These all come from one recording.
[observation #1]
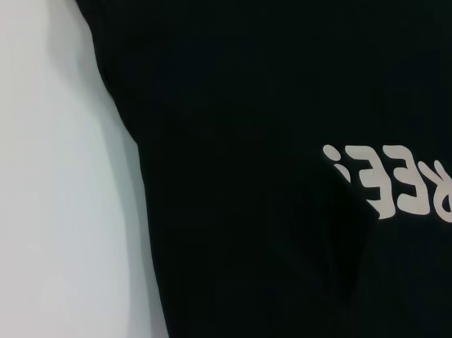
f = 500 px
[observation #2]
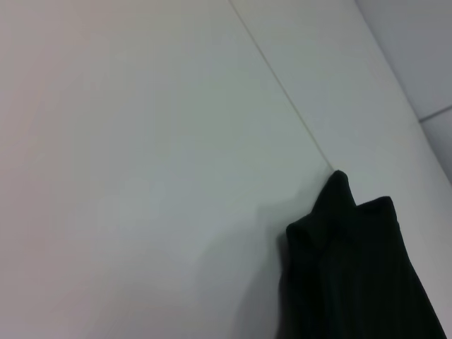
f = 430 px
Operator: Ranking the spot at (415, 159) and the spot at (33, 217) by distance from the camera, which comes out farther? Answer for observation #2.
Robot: The spot at (415, 159).
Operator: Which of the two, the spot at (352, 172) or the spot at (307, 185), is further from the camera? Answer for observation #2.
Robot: The spot at (352, 172).
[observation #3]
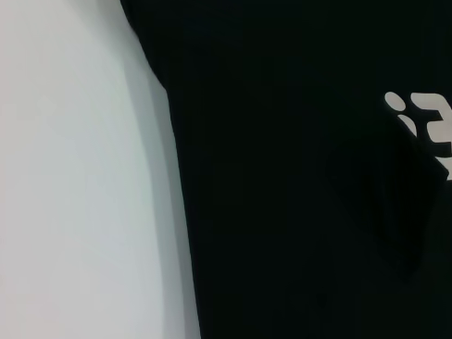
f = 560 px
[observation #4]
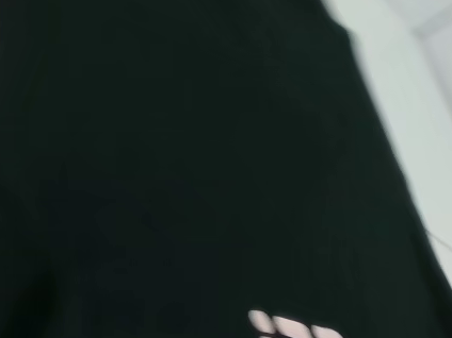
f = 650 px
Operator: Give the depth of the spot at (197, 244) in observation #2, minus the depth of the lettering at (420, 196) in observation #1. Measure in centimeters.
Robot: -16.4 centimetres.
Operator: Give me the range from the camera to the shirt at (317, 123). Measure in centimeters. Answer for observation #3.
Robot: 27.7 centimetres.
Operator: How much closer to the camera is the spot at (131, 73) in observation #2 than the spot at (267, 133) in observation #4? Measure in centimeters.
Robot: 25.5 centimetres.
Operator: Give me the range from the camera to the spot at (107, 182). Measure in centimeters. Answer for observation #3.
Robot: 21.6 centimetres.
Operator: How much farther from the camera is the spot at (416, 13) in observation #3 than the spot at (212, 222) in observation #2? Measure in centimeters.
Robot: 14.3 centimetres.
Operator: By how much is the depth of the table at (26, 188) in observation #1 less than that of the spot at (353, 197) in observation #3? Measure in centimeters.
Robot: 6.3 centimetres.
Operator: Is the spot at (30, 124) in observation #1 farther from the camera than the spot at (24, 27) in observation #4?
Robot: Nope.
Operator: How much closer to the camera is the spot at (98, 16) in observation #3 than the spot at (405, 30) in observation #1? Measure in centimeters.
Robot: 21.2 centimetres.
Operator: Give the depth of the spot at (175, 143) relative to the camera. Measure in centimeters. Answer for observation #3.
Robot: 23.8 centimetres.
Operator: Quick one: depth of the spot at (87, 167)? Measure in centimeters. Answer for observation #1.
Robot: 22.9 centimetres.
